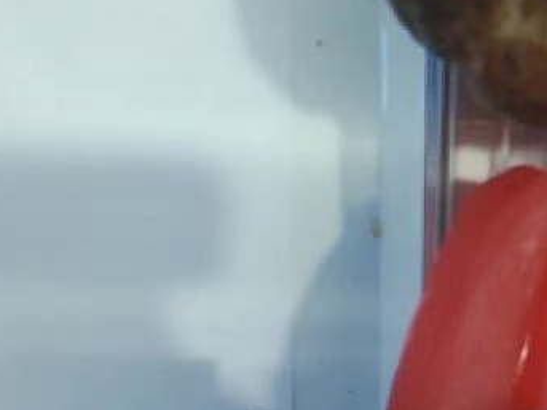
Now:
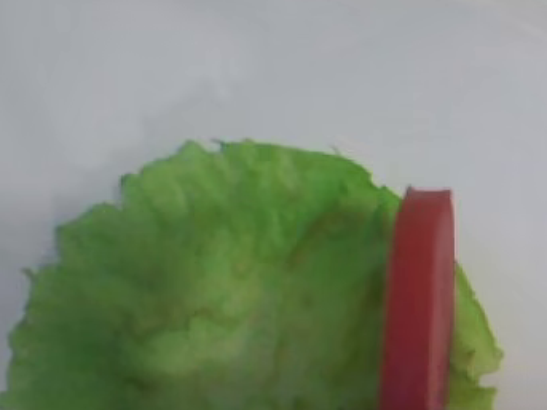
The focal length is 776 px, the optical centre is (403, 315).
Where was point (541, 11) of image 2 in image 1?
out of view
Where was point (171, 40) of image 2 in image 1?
out of view
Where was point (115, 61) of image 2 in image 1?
out of view
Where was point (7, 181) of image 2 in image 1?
out of view
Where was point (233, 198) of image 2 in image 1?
out of view
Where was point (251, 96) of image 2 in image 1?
out of view
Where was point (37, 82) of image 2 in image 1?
out of view
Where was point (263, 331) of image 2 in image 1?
out of view
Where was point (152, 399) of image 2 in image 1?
out of view
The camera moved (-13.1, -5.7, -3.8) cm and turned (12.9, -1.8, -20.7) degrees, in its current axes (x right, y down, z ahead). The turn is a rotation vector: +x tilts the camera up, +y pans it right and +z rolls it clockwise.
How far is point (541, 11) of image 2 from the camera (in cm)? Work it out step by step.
Same point in image 1: out of view, so can't triangulate
Estimated depth ~ 19.7 cm
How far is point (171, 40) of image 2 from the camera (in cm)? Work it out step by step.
Same point in image 1: out of view, so can't triangulate
Estimated depth ~ 20.5 cm
